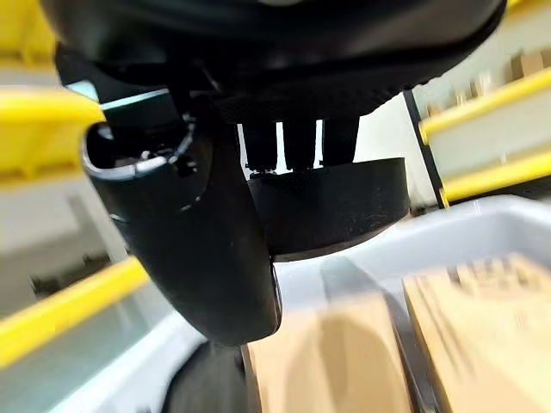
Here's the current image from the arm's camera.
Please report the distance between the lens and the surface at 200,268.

68 millimetres.

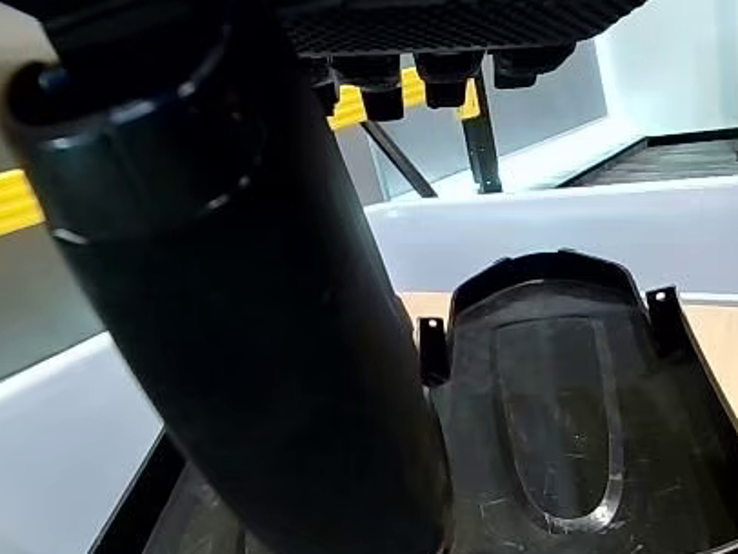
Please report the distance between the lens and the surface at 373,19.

69 millimetres.

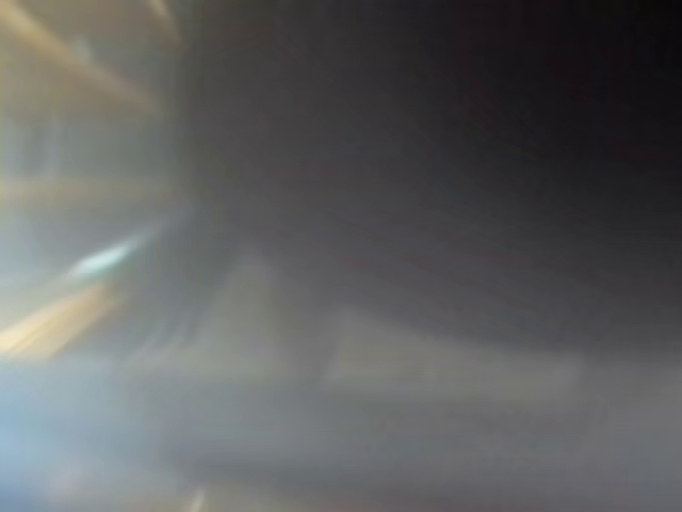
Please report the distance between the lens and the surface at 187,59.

155 millimetres.

